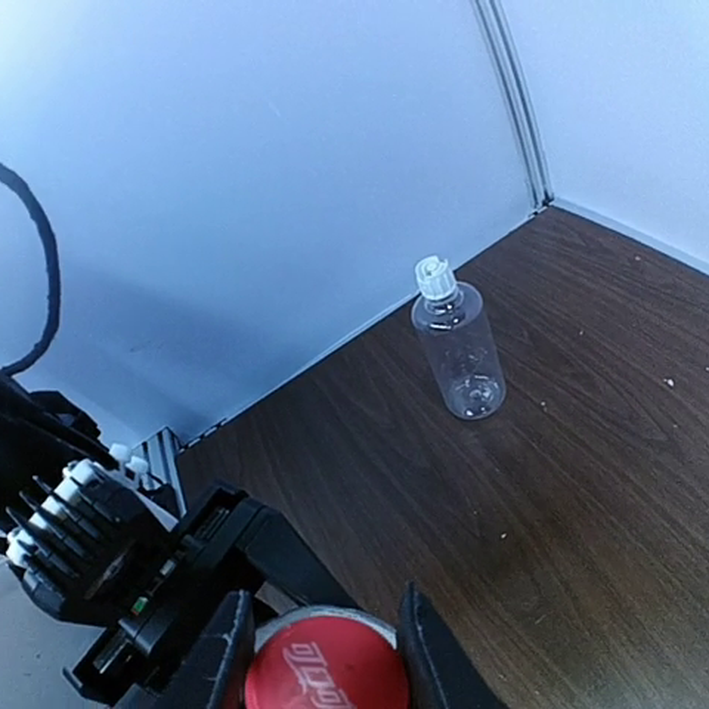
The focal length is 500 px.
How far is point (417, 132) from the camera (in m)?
0.65
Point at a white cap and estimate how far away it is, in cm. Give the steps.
Pixel: (433, 273)
Edges: (428, 258), (442, 299)
Span in pixels = sqrt((442 - 428)**2 + (299 - 258)**2) = 43 px
True span ~ 3.7 cm
Distance = focal length * true span / span in pixels = 500 * 3.7 / 43 = 43.0 cm
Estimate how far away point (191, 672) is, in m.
0.06
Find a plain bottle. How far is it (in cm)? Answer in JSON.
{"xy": [449, 318], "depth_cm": 43.3}
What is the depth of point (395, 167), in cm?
66.9
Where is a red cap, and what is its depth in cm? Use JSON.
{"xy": [325, 663], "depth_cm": 7.5}
